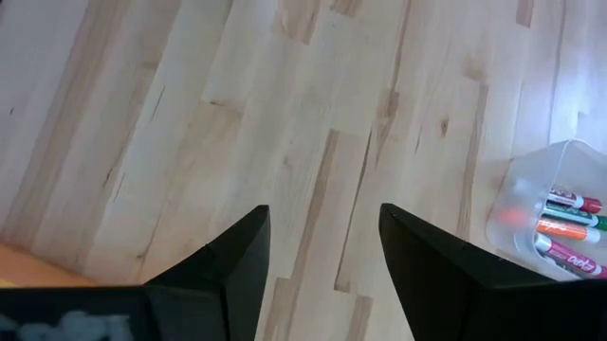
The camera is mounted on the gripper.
(1) Should the end effector go left or right so it's aligned with the pink marker at pixel (576, 261)?
a) right b) left
Solution: a
(2) What advance is still needed to bring the fingertips level with the pink marker at pixel (576, 261)?
a) 0.568 m b) 0.987 m c) 0.327 m d) 0.189 m
Solution: d
(3) In the gripper's own frame, where vertically is the pink marker at pixel (576, 261) compared with the gripper's line of pointing?
a) up by 0.162 m b) down by 0.162 m
Solution: b
